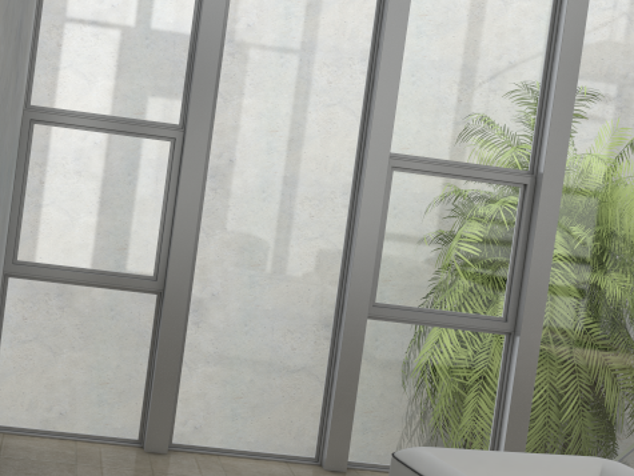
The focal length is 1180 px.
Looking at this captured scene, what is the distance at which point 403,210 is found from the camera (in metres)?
6.12

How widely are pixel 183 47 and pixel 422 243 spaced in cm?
158

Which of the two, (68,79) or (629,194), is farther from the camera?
(629,194)

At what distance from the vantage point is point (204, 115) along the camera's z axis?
5.75 meters

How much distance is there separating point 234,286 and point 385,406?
1008 mm

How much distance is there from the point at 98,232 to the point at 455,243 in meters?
1.83

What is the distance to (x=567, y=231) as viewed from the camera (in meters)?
6.31

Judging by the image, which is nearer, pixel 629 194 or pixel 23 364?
pixel 23 364

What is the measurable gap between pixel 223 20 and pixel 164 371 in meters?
1.75

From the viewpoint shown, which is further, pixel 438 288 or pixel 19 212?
pixel 438 288

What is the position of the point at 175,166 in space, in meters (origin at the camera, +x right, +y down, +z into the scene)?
(-0.70, -0.36, 5.83)

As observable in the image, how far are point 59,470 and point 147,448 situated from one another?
2.05 ft

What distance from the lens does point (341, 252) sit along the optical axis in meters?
6.08

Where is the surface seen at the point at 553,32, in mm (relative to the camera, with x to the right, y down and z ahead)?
(1204, -1056, 6187)

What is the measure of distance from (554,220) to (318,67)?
1.43 meters

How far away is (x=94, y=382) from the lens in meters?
5.87

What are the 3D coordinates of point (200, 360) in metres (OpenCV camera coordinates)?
(-0.59, 0.62, 5.98)

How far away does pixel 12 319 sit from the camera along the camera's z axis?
18.9 ft

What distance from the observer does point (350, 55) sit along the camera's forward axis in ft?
19.7

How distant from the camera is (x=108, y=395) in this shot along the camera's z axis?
590 cm

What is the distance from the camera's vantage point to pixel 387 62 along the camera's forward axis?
5.92 metres
